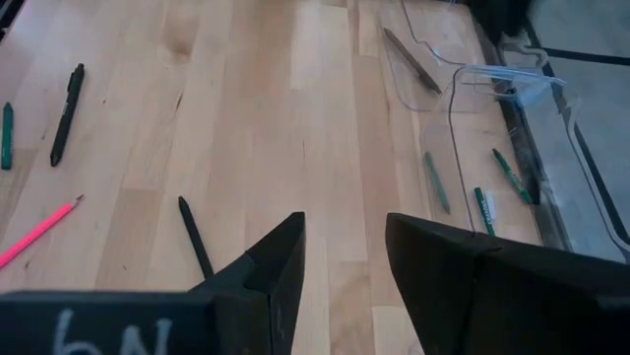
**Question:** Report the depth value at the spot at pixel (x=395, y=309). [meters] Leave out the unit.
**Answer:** 0.348

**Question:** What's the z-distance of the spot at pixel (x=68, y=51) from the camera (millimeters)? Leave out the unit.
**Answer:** 422

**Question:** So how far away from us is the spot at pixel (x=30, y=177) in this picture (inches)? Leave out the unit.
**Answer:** 13.5

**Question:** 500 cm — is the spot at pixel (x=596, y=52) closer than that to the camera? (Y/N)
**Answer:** Y.

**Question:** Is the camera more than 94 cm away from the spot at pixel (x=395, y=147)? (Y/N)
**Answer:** N.

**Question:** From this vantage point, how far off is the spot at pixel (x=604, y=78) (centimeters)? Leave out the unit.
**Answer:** 199.0

